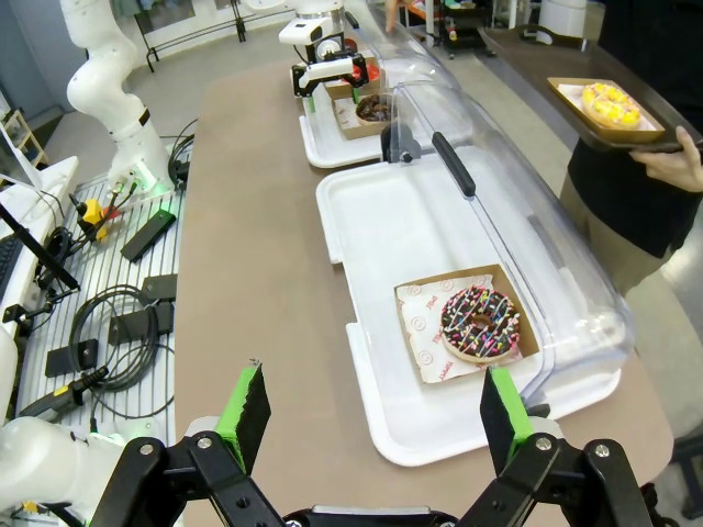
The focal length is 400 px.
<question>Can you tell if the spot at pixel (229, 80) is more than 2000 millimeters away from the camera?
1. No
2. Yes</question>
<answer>1</answer>
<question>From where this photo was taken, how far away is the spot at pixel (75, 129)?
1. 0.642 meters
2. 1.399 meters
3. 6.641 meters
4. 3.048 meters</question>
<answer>4</answer>
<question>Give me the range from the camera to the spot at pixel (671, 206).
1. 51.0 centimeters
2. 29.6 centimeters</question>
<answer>1</answer>
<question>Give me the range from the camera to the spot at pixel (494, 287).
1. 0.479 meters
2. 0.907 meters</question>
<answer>1</answer>
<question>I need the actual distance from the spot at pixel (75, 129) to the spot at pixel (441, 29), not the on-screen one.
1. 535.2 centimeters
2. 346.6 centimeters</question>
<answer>2</answer>
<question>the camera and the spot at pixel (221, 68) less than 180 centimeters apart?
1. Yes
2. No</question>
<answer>2</answer>
